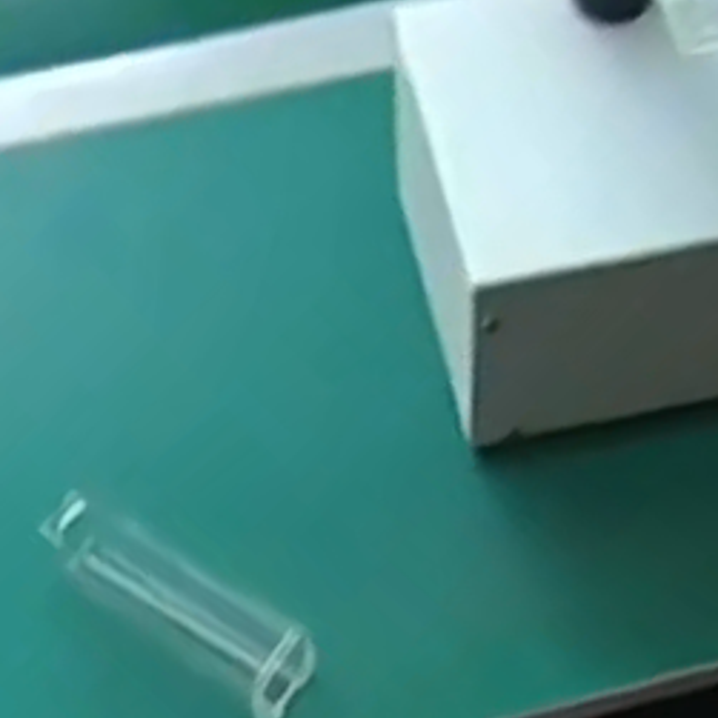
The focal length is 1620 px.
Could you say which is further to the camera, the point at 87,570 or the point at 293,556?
the point at 293,556

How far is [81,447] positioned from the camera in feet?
2.087

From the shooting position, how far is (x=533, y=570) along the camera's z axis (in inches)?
24.30

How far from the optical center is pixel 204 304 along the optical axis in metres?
0.626

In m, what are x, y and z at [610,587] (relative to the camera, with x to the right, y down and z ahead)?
(0.096, 0.088, 0.616)

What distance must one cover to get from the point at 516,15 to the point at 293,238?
122mm

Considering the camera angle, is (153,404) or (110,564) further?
(153,404)

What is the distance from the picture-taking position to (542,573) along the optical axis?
0.617 m

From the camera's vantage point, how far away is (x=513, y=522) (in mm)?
613

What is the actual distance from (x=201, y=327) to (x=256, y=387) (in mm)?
31

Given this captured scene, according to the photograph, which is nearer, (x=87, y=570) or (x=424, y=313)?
(x=87, y=570)

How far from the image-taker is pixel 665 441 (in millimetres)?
606

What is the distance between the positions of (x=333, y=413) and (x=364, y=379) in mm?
18

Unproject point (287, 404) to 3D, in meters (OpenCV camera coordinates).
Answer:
(-0.028, 0.018, 0.625)

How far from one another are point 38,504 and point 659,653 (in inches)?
9.76

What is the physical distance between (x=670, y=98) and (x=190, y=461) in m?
0.230

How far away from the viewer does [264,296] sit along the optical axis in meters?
0.625

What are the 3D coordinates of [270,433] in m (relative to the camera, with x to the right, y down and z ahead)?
(-0.034, 0.029, 0.628)

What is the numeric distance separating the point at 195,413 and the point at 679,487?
18.8 centimetres

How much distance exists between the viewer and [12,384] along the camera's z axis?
2.081ft

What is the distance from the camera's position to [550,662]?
625 mm
